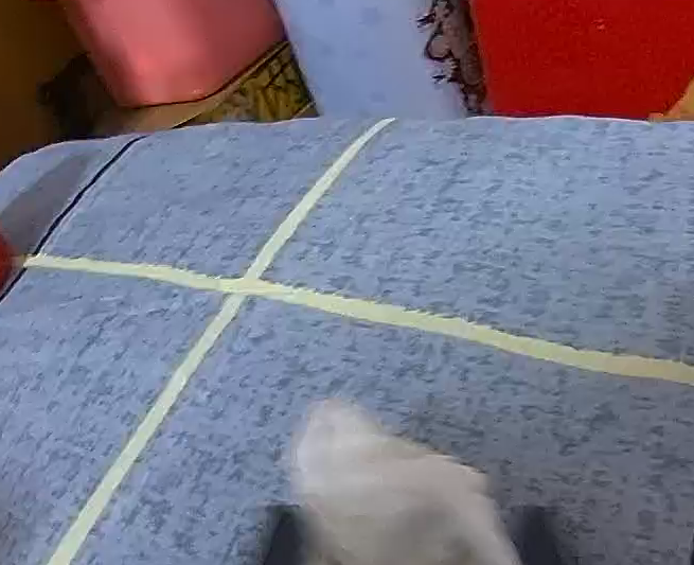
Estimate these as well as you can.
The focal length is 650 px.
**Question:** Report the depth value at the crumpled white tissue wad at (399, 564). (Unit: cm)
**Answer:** Approximately 10.2 cm.

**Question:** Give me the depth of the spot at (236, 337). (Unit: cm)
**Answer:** 20.5 cm, roughly.

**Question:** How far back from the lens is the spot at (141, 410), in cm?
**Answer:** The spot at (141, 410) sits about 19.4 cm away.

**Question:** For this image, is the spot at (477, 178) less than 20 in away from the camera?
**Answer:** Yes.

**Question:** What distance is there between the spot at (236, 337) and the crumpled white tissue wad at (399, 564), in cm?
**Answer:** They're about 11.6 cm apart.

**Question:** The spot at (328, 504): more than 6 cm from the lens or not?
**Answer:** Yes.

